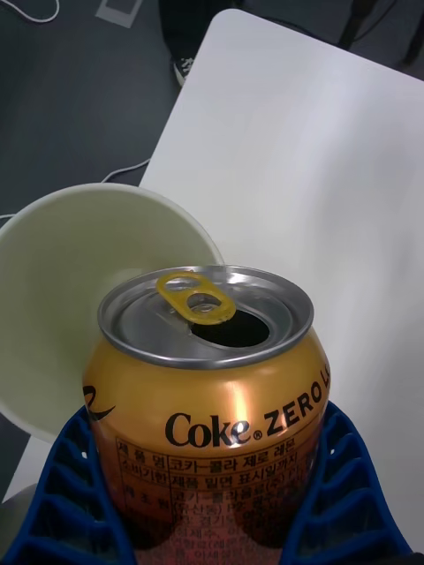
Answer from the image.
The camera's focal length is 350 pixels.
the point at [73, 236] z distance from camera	354mm
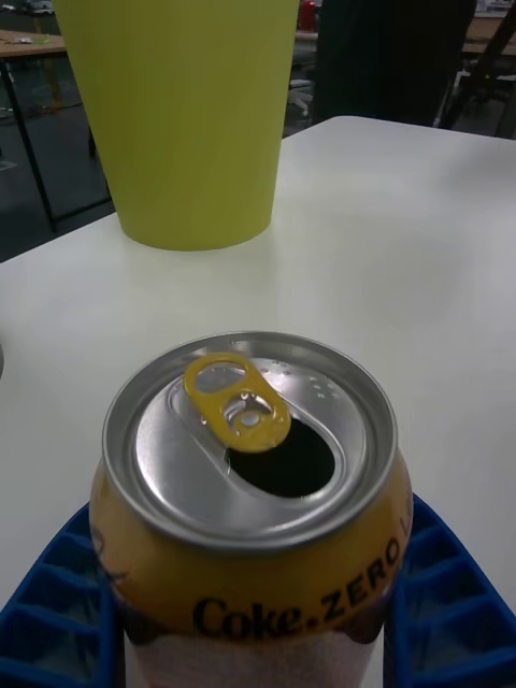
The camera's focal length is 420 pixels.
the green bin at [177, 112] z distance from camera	310mm
